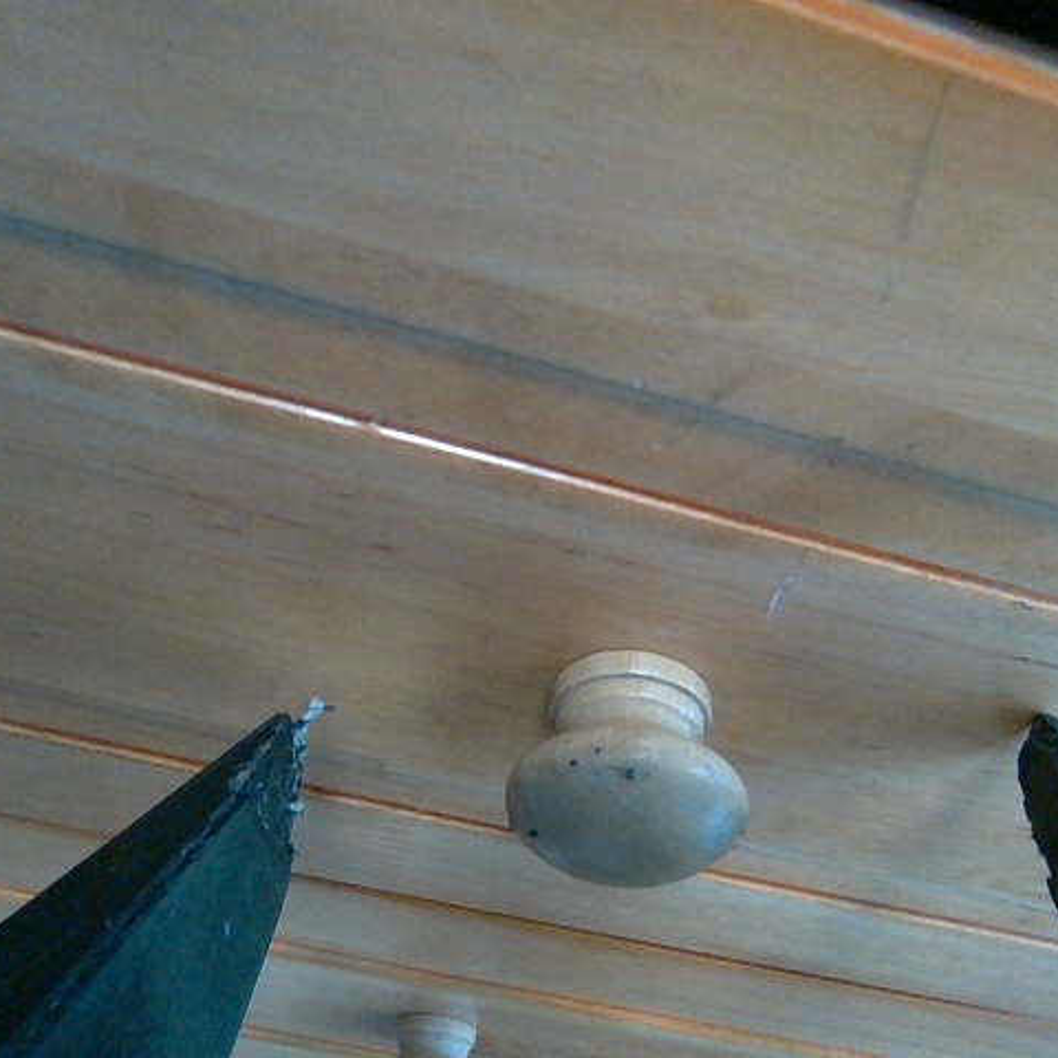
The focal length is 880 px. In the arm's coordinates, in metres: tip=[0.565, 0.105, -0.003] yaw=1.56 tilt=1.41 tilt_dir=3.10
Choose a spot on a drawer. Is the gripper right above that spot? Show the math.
Drawer: at (530, 508)
Where the gripper would land: (643, 736)
Error right in the picture ≈ -0.018 m
Error up in the picture ≈ 0.005 m
Picture right, in the arm's axes = (cos(yaw), sin(yaw)) = (cos(1.56), sin(1.56)) = (0.011, 1.000)
Picture up, in the arm's axes = (-sin(yaw), cos(yaw)) = (-1.000, 0.011)
Move = error right * picture right + error up * picture up = -0.018 * (0.011, 1.000) + 0.005 * (-1.000, 0.011) = (-0.005, -0.018) m
New position = tip + move = (0.565, 0.105) + (-0.005, -0.018) = (0.560, 0.087) m
Length of the move = sqrt((-0.005)^2 + (-0.018)^2) = 0.019 m
Lined up (within 0.02 m)? 0.019 < 0.02, so yes
